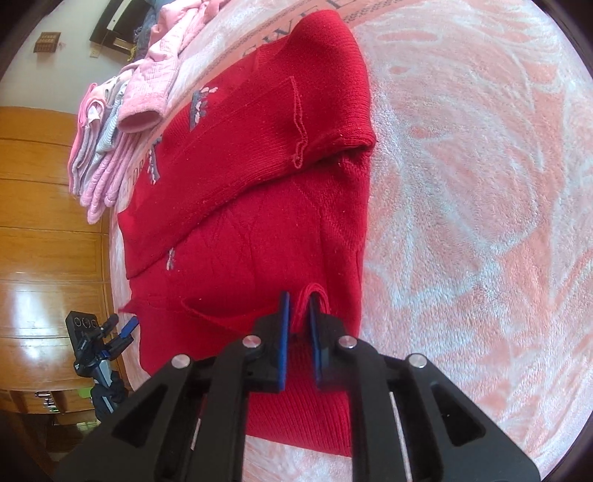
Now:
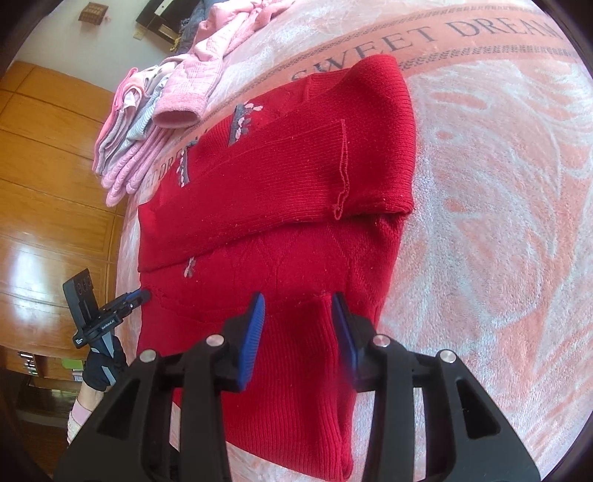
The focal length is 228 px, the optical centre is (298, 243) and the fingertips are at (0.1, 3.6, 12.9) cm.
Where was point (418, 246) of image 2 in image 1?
[390, 180]
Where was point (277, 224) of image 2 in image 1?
[241, 189]
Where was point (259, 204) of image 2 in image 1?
[222, 175]
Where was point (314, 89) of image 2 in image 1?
[263, 58]
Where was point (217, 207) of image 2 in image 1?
[186, 190]
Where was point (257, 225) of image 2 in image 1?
[223, 196]
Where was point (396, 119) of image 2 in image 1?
[343, 62]
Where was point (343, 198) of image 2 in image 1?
[301, 148]
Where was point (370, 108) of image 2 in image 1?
[317, 59]
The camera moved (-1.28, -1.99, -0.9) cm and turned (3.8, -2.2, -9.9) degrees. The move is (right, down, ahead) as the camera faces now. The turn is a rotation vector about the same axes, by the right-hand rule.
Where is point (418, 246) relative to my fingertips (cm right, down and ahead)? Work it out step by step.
Match in image 1: (390, 180)
Lens distortion: too large to triangulate
Depth by eye ≈ 12.4 cm
Right of the camera ≈ 7.3 cm
Down from the camera ≈ 0.2 cm
From the fingertips = (right, down, depth) − fingertips = (7.3, 0.2, 12.4) − (0.1, 3.6, 12.9) = (7.2, -3.4, -0.5) cm
Is that point where the fingertips would close? no
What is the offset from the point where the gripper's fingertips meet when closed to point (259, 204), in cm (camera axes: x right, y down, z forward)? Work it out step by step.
Match in image 1: (222, 175)
Lens distortion: too large to triangulate
Depth by eye ≈ 18.6 cm
Right of the camera = (x − centre x) × depth ÷ focal length = (259 − 298) × 18.6 ÷ 228 = -3.2 cm
Down from the camera = (y − centre y) × depth ÷ focal length = (204 − 243) × 18.6 ÷ 228 = -3.2 cm
From the fingertips = (right, down, depth) − fingertips = (-3.2, -3.2, 18.6) − (0.1, 3.6, 12.9) = (-3.3, -6.8, 5.7) cm
Is that point where the fingertips would close? no
